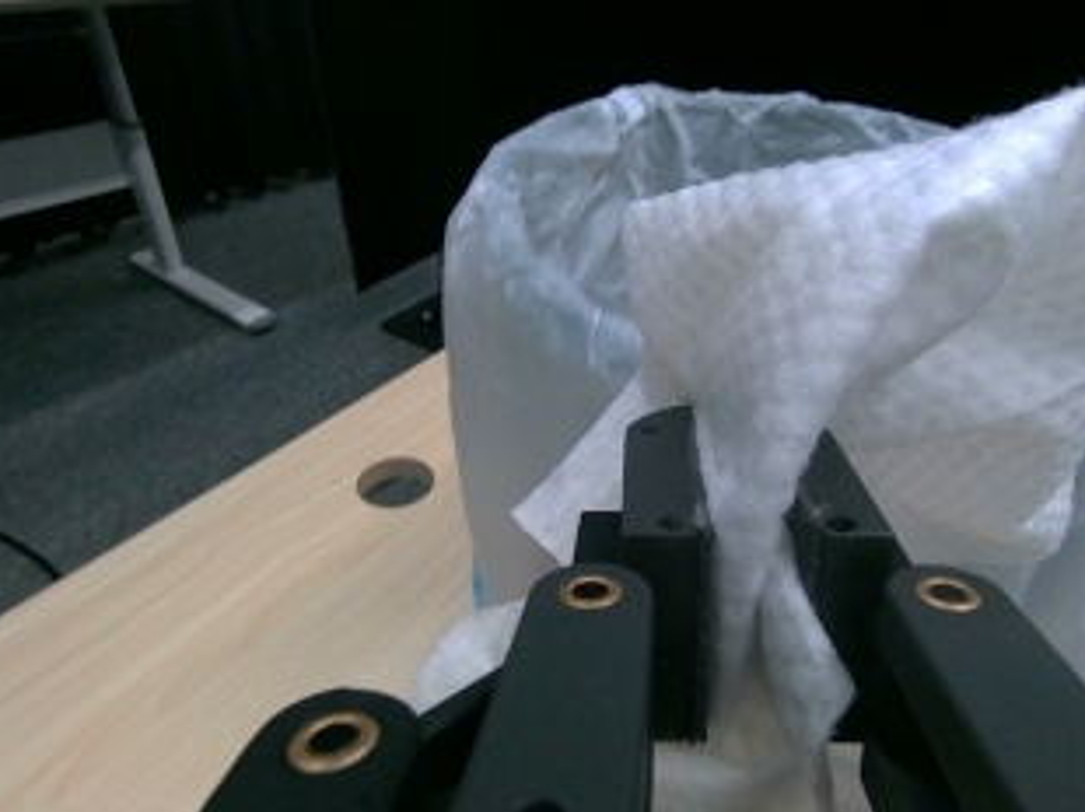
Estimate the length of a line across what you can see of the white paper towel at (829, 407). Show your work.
Physical span ≈ 6.9 cm
Endpoints: (644, 339), (1070, 497)
Span in the image = √((1070 - 644)² + (497 - 339)²) = 454 px
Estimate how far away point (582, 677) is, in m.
0.060
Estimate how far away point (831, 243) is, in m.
0.084
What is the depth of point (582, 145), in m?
0.276
